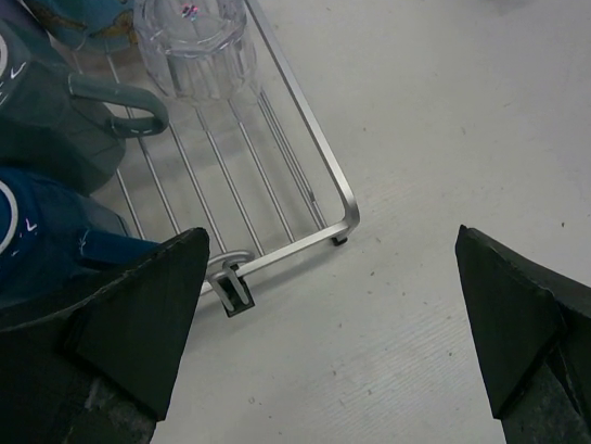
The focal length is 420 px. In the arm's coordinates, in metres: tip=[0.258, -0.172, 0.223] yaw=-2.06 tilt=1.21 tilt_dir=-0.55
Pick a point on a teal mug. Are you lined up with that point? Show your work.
Teal mug: pixel (52, 118)
Spot straight below the gripper: (293, 307)
Gap right in the image ≈ -0.141 m
Gap up in the image ≈ 0.085 m
Image right, in the arm's axes = (cos(yaw), sin(yaw)) = (cos(-2.06), sin(-2.06)) = (-0.470, -0.883)
Image up, in the arm's axes = (-sin(yaw), cos(yaw)) = (0.883, -0.470)
Move = gap right × image right + gap up × image up = -0.141 × (-0.470, -0.883) + 0.085 × (0.883, -0.470) = (0.141, 0.085) m
New position = tip + move = (0.258, -0.172) + (0.141, 0.085) = (0.399, -0.087) m
Distance to move = √(0.141² + 0.085²) = 0.165 m
Lined up (within 0.02 m)? 0.165 ≥ 0.02, so no
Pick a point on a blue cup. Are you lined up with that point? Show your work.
Blue cup: pixel (41, 238)
Spot straight below the gripper: (293, 307)
Gap right in the image ≈ -0.123 m
Gap up in the image ≈ 0.016 m
Image right, in the arm's axes = (cos(yaw), sin(yaw)) = (cos(-2.06), sin(-2.06)) = (-0.470, -0.883)
Image up, in the arm's axes = (-sin(yaw), cos(yaw)) = (0.883, -0.470)
Move = gap right × image right + gap up × image up = -0.123 × (-0.470, -0.883) + 0.016 × (0.883, -0.470) = (0.072, 0.101) m
New position = tip + move = (0.258, -0.172) + (0.072, 0.101) = (0.330, -0.071) m
Distance to move = √(0.072² + 0.101²) = 0.124 m
Lined up (within 0.02 m)? 0.124 ≥ 0.02, so no
